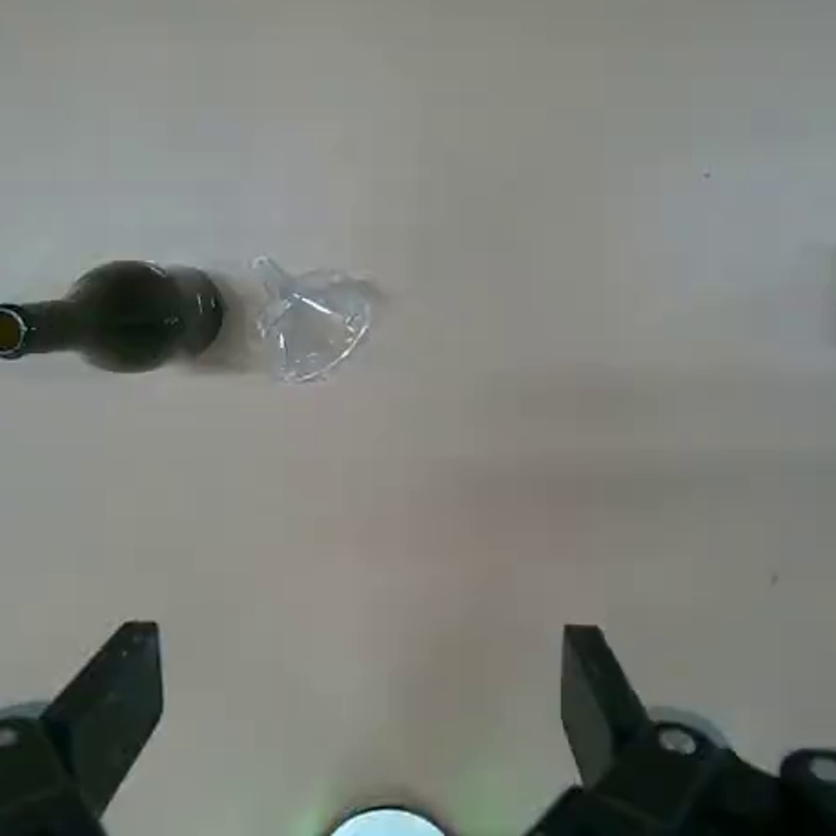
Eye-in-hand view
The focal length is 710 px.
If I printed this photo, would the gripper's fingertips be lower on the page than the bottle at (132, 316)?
Yes.

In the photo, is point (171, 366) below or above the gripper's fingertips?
Above.

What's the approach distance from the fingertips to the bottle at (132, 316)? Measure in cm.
Around 34.6 centimetres.

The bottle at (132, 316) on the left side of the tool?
Yes.

